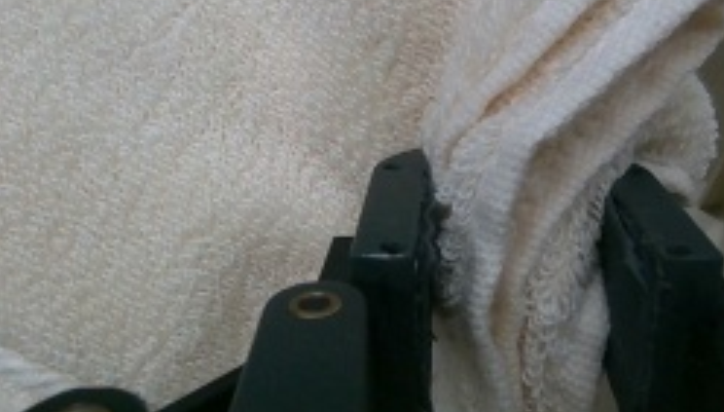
From the camera, how far is pixel (582, 395), in mm? 84
What's the length of the vector from pixel (132, 54) to pixel (144, 258), in mm? 47
Pixel (144, 360) from pixel (51, 121), distance, in mm? 58
From the camera's point of view, is pixel (51, 97) more than 340 mm away? True or false? false
How far does pixel (132, 54) lie from the point of view of this shot, in mm? 149
Of pixel (51, 121) and pixel (474, 168), which sits deeper in the scene? pixel (51, 121)
Given 60 mm, is pixel (144, 360) nearer the camera than that? True or false? false
